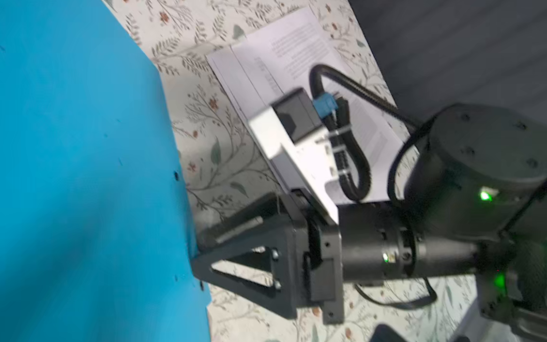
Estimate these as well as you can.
est. distance the surface at (x=490, y=279) to the surface at (x=137, y=276):
23 centimetres
the surface at (x=175, y=108) or the surface at (x=490, y=279) nearer camera:
the surface at (x=490, y=279)
the surface at (x=236, y=202) z distance from camera:
36 centimetres
d(the surface at (x=236, y=202), the surface at (x=33, y=326)):
28 centimetres
lens-to-surface at (x=314, y=298) distance:
22 centimetres
the surface at (x=137, y=276) depth:
15 centimetres
more remote of the surface at (x=197, y=94) and the surface at (x=33, y=326):
the surface at (x=197, y=94)
